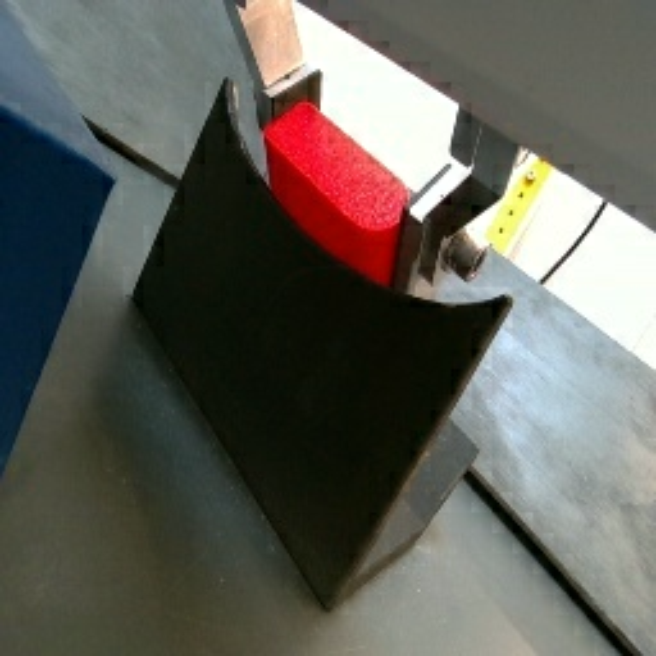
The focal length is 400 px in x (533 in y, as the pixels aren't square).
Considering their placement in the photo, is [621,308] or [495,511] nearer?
[495,511]

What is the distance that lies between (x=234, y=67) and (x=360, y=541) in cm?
46.8

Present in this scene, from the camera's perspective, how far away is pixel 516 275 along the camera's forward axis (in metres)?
0.419

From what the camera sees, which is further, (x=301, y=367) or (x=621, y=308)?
(x=621, y=308)

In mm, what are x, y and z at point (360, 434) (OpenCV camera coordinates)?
(11, 21, 106)

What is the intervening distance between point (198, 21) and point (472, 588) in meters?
0.459

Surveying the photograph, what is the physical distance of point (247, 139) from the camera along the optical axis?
0.476m

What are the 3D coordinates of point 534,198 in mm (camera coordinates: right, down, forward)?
(261, -121, 486)

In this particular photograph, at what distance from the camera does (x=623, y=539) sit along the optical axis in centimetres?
27.4

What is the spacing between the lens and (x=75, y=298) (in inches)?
5.25

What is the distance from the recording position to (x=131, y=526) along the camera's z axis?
8.5cm

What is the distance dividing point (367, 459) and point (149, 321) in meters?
0.097

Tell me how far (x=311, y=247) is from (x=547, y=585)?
9.19 inches

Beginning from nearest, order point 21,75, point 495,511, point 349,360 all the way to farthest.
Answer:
1. point 21,75
2. point 349,360
3. point 495,511

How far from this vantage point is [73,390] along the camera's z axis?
10.2cm

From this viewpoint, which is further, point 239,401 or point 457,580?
point 457,580

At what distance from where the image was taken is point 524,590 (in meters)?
0.210

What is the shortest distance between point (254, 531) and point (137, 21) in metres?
0.381

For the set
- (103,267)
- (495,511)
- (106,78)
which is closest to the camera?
(103,267)

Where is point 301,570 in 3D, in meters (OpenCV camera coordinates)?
(-0.005, 0.049, 0.110)

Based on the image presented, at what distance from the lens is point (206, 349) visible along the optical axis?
0.453 ft

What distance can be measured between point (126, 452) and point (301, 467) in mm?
46

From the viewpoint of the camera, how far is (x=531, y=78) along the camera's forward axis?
0.061m
